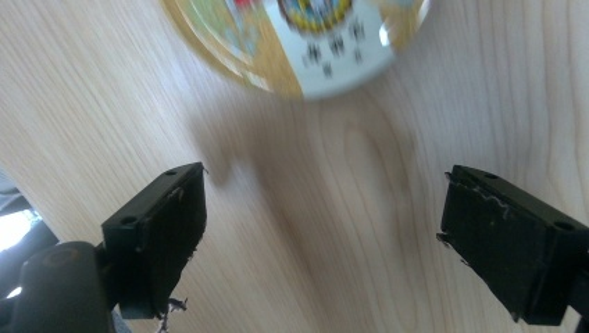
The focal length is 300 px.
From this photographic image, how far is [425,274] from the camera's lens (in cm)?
13.2

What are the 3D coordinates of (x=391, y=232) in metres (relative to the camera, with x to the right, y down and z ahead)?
(0.040, 0.027, 0.124)

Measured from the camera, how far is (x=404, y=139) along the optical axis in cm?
10.9

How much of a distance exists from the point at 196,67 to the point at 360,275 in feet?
0.349

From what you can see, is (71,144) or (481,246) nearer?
(481,246)

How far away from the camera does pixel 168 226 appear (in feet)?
0.233

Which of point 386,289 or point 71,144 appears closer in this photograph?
point 71,144

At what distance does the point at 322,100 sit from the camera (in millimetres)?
104

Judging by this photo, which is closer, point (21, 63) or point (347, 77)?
point (347, 77)

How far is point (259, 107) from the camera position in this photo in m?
0.105

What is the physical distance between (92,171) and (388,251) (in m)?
0.122

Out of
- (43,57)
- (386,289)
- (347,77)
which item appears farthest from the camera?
(386,289)

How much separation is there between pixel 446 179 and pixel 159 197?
100 millimetres

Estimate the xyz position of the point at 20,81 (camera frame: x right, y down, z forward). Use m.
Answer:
(-0.092, -0.029, 0.101)

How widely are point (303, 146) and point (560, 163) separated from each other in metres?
0.097

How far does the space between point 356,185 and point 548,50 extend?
0.251 feet

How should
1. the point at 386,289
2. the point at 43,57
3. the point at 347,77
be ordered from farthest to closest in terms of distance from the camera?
the point at 386,289, the point at 43,57, the point at 347,77

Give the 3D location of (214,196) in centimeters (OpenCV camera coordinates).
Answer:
(-3.1, 1.2, 11.8)

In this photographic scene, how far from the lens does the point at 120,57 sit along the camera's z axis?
9.9 cm

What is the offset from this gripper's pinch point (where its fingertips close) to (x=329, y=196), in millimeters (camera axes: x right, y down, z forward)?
(5, 5, 5)

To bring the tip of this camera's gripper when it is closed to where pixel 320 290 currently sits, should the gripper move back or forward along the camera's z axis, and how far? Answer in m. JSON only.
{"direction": "forward", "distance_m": 0.023}

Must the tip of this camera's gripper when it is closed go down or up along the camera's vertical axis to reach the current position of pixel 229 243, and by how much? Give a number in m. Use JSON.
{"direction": "down", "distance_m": 0.026}

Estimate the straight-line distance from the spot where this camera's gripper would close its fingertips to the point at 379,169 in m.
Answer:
0.024

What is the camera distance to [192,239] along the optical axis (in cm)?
8.4

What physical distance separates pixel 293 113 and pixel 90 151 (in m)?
0.076

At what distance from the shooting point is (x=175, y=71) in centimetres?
10.0

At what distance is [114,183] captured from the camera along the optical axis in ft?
0.379
